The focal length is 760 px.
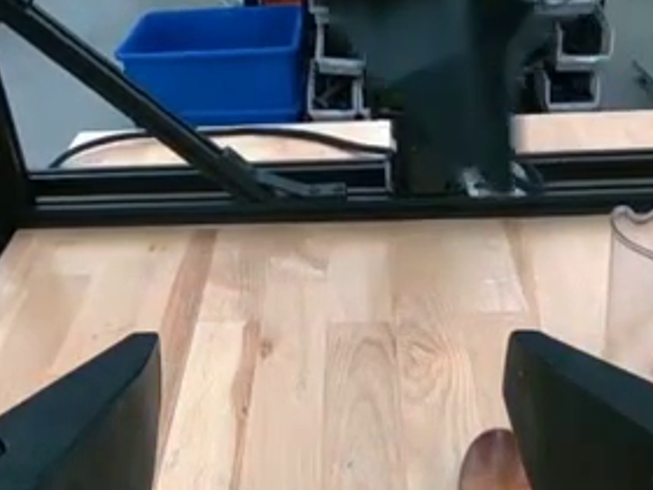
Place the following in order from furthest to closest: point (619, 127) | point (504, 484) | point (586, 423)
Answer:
1. point (619, 127)
2. point (504, 484)
3. point (586, 423)

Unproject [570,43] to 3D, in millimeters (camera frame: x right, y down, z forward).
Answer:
(706, -590, 2277)

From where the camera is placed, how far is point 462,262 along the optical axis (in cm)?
59.8

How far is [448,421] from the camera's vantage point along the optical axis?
466mm

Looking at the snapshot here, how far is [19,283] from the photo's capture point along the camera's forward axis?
1.960 ft

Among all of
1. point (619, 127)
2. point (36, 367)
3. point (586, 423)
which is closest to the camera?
point (586, 423)

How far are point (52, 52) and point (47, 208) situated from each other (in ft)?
0.501

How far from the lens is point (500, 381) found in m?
0.491

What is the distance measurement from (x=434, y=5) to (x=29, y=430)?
0.205 metres

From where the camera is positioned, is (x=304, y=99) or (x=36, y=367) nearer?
(x=36, y=367)

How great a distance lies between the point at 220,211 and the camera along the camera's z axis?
2.128 ft

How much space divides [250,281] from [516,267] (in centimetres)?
20.3

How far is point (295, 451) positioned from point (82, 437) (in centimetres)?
39.1

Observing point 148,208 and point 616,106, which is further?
point 616,106

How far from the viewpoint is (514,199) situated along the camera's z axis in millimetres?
638

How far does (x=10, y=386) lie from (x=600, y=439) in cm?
48.9

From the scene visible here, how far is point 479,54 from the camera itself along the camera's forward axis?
9.60 inches

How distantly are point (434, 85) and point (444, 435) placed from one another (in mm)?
269

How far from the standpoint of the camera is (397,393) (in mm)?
485

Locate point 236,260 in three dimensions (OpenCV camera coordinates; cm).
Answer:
(-7.4, 1.2, 61.0)

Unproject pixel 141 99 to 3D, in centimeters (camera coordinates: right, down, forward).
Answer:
(-14.7, -11.5, 58.7)

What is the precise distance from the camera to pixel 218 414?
18.67 inches

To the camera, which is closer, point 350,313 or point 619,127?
point 350,313
